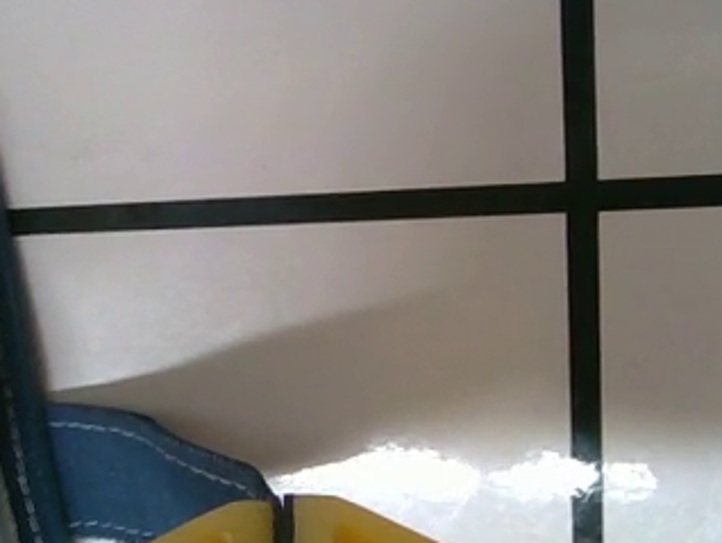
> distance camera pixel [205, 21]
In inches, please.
Approximately 4.5 in.
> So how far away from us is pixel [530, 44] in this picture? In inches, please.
Somewhere near 4.4 in.
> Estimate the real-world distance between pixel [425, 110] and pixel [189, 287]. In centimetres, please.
Just about 4.0 cm.
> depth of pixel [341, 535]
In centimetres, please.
It's 8.3 cm away.
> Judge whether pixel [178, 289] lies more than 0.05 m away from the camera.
Yes
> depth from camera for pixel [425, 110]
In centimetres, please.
Somewhere near 11.4 cm.
